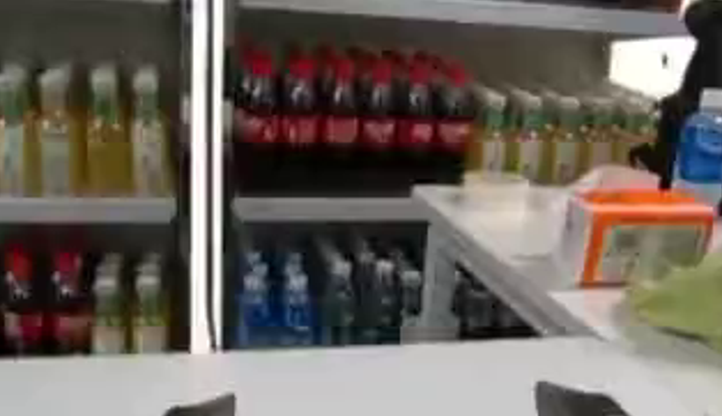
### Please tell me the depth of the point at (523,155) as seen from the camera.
1449 mm.

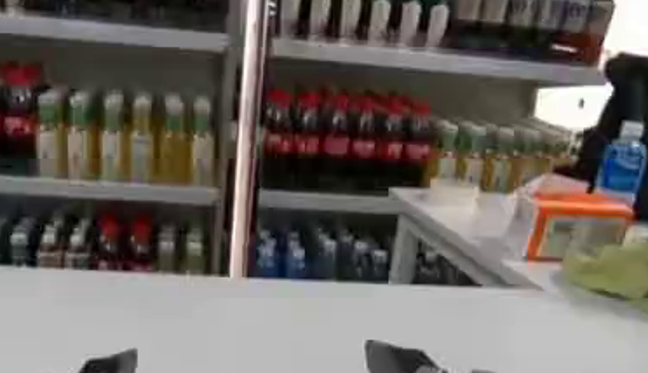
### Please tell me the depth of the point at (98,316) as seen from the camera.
518 mm.

